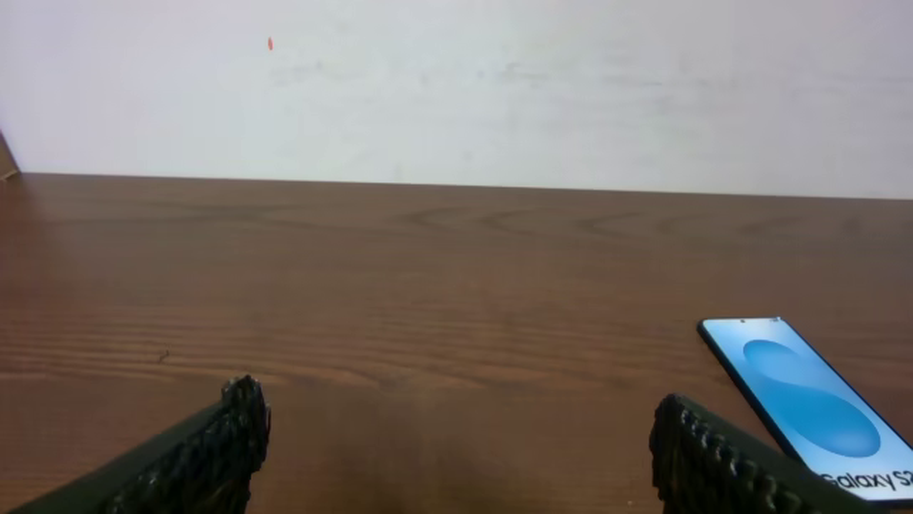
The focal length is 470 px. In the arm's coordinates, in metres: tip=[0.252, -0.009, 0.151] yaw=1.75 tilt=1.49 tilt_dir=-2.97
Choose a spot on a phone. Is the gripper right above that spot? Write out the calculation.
Phone: pixel (825, 427)
Going straight down, the gripper lands: below the picture
Offset right in the picture ≈ 0.239 m
Offset up in the picture ≈ 0.130 m
Picture right, in the arm's axes = (cos(yaw), sin(yaw)) = (cos(1.75), sin(1.75)) = (-0.178, 0.984)
Picture up, in the arm's axes = (-sin(yaw), cos(yaw)) = (-0.984, -0.178)
Move = offset right × picture right + offset up × picture up = 0.239 × (-0.178, 0.984) + 0.130 × (-0.984, -0.178) = (-0.170, 0.212) m
Target = tip + move = (0.252, -0.009) + (-0.170, 0.212) = (0.082, 0.203) m
Distance to move = √((-0.170)² + 0.212²) = 0.272 m
Lined up (within 0.02 m)? 0.272 ≥ 0.02, so no
